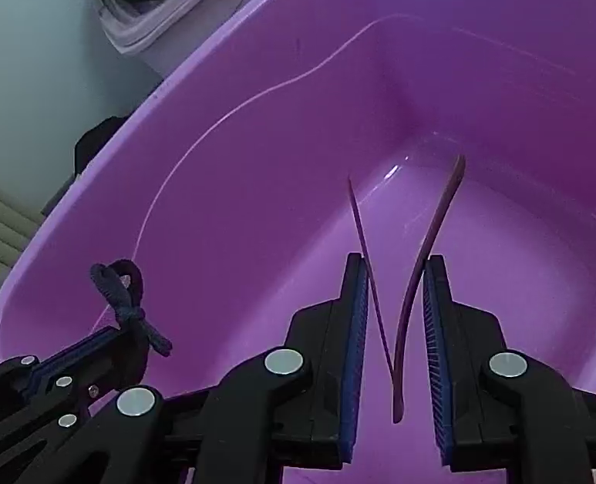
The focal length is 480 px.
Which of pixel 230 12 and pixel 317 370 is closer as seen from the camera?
pixel 317 370

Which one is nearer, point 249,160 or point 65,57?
point 249,160

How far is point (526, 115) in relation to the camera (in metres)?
0.269

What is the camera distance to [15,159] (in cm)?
136.5

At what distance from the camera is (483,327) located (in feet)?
0.300

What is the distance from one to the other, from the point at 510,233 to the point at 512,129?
7.6 centimetres

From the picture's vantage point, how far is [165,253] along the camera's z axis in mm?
298

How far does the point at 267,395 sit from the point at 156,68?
99.4 centimetres

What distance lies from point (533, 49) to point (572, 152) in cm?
7.7

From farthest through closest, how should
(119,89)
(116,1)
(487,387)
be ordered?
(119,89), (116,1), (487,387)

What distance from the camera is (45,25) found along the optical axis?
1.138m

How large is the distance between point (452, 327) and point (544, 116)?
22.4 centimetres

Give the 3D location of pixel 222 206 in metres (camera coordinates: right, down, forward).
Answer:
(-0.050, -0.022, 0.307)

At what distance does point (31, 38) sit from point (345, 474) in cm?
138.0

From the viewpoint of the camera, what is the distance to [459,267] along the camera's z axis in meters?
0.325

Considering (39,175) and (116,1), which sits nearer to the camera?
(116,1)

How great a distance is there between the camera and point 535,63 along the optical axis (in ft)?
0.748

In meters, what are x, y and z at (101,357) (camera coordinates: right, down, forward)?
(-0.083, 0.050, 0.183)

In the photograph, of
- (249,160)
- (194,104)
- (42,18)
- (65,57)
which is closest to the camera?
(194,104)

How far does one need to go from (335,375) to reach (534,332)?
250mm

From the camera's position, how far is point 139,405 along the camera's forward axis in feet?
0.252

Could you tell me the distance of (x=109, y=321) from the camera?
0.293 metres

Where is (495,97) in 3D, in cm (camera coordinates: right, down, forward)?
(12.9, -9.4, 28.1)
